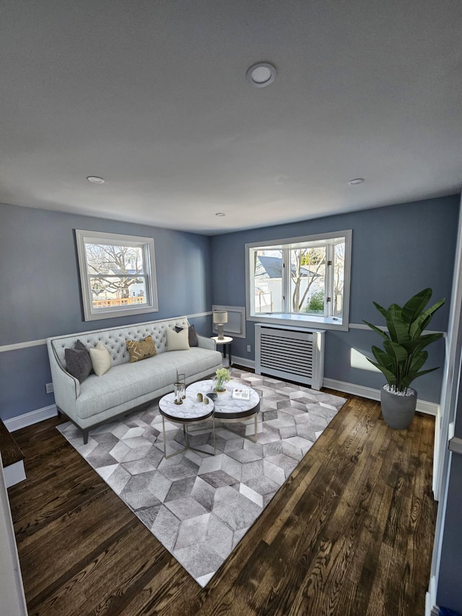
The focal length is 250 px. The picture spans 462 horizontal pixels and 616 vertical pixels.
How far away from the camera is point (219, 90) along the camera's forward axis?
3.78ft

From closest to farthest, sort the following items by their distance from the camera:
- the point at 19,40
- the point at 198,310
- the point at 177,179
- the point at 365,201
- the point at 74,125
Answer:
the point at 19,40, the point at 74,125, the point at 177,179, the point at 365,201, the point at 198,310

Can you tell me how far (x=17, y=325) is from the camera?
2902mm

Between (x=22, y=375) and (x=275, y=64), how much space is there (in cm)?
369

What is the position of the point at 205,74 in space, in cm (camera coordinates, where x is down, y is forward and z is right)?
(-97, 106, -11)

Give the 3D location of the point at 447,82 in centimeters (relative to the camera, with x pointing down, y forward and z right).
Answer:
(-97, 110, 93)

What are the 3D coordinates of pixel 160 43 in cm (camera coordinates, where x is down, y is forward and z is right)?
(-95, 92, -25)

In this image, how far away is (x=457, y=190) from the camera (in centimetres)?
257

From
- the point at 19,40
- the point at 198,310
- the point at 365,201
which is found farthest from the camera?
the point at 198,310

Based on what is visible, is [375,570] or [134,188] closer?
[375,570]

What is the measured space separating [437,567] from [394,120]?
91.7 inches

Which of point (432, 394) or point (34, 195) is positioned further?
point (432, 394)

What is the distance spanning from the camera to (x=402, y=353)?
103 inches

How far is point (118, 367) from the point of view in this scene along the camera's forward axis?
3389mm

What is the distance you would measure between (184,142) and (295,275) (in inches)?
125

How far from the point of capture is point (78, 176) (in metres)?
2.08

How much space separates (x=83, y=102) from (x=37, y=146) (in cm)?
64

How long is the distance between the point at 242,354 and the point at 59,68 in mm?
4384

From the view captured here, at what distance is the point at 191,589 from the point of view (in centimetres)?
138

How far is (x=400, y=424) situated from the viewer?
275 centimetres

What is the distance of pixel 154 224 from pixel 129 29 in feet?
10.7

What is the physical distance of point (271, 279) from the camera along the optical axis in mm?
4613

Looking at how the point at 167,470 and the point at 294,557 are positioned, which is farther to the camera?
the point at 167,470
